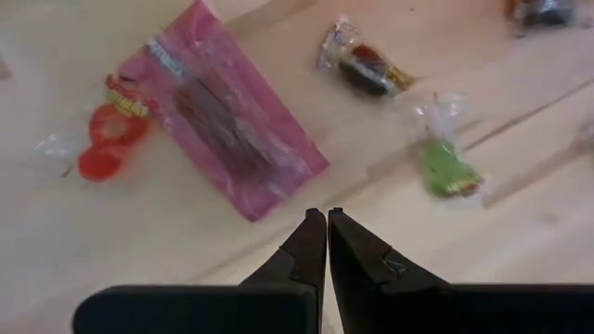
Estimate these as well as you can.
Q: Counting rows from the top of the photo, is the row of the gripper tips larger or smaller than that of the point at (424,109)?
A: larger
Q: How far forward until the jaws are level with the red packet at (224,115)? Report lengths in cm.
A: about 7 centimeters
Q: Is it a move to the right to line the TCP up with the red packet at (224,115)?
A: no
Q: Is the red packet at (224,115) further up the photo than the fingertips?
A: yes
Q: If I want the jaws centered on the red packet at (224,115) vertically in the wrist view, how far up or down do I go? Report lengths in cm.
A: up 3 centimeters
